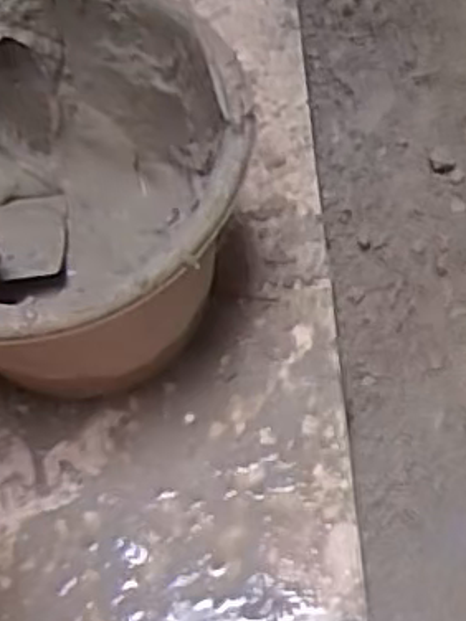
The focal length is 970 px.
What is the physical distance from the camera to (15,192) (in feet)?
2.388

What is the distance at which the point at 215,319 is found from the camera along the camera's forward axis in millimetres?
745

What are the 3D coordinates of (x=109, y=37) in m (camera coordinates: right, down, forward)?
(-0.085, -0.190, 0.682)

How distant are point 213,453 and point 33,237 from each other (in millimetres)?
202

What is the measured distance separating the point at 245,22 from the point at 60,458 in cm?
43.8

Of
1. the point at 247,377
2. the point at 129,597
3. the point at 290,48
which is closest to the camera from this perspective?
the point at 129,597

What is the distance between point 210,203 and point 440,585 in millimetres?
336

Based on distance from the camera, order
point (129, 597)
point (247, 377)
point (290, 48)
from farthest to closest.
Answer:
point (290, 48)
point (247, 377)
point (129, 597)

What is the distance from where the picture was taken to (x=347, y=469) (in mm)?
677

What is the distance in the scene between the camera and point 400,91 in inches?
36.88

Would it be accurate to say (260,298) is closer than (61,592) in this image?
No

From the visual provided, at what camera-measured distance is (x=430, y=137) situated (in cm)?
90.4

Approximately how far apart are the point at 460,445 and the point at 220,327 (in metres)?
0.210

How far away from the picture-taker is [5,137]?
2.362 ft

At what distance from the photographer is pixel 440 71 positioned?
3.066 ft

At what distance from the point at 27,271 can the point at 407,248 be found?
35.4 cm

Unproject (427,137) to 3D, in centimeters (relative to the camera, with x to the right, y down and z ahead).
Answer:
(18.1, -16.1, 90.5)

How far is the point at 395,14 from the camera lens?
0.968 m

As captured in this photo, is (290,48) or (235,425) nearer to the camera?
(235,425)

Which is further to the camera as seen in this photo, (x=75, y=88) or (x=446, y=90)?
(x=446, y=90)

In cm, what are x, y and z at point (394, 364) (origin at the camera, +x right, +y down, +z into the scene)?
(13.4, 4.5, 79.8)

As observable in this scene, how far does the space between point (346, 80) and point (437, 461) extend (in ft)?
1.287

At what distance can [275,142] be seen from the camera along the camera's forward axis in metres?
0.823
